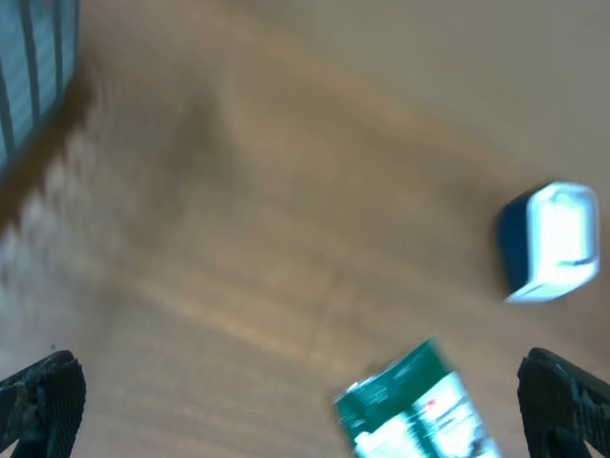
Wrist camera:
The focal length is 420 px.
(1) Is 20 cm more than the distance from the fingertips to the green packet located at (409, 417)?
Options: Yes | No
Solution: No
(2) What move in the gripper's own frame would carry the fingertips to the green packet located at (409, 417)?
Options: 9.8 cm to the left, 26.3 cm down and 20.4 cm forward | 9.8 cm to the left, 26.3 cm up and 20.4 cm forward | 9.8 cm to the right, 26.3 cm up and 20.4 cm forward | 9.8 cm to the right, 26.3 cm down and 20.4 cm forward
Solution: 9.8 cm to the right, 26.3 cm down and 20.4 cm forward
